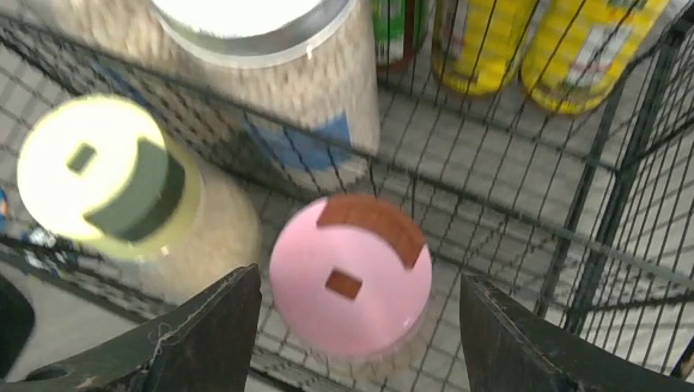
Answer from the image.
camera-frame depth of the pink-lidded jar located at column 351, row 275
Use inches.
approx. 5.6 in
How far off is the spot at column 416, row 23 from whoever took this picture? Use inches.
approx. 9.4 in
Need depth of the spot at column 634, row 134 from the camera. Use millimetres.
approx. 255 mm
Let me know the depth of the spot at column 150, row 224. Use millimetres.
approx. 167 mm
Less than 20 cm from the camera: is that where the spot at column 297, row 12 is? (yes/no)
yes
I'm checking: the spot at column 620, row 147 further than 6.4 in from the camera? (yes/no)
yes
